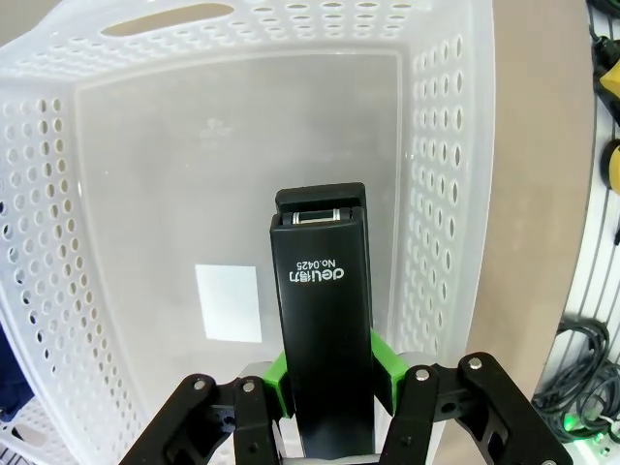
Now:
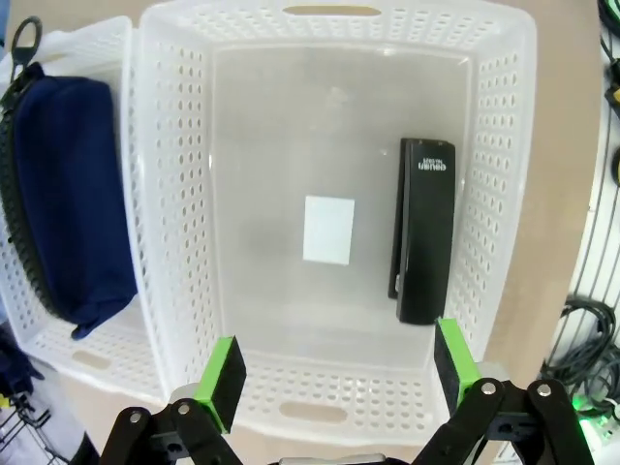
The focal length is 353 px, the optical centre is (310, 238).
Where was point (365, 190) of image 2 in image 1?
[269, 251]
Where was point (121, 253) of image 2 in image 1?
hidden
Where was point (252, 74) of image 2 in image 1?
[115, 115]
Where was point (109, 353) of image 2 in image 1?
[43, 427]
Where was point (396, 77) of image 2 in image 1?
[293, 93]
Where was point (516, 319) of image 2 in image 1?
hidden
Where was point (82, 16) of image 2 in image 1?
out of view
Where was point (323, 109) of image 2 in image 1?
[201, 151]
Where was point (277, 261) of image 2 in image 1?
[181, 338]
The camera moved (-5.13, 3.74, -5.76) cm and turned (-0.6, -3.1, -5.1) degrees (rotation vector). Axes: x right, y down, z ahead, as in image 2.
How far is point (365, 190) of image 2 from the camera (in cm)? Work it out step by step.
In image 1: (269, 251)
Lens distortion: small
Without the rotation = (269, 251) rotated by (0.6, 3.1, 5.1) degrees = (287, 244)
Parallax in x = 287 - 365 = -78 px
Pixels from centre = 287 - 310 = -23 px
Depth = (focal length · move right - pixels from centre · move ahead) / parallax = (353 · (-5.13) - (-23) · (-5.76)) / (-78) = (-1810.89 - 132.48) / (-78) = -1943.37 / (-78) = 24.9 cm
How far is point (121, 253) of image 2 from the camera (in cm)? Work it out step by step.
In image 1: hidden, so can't triangulate
Estimated depth ≈ 27.0 cm
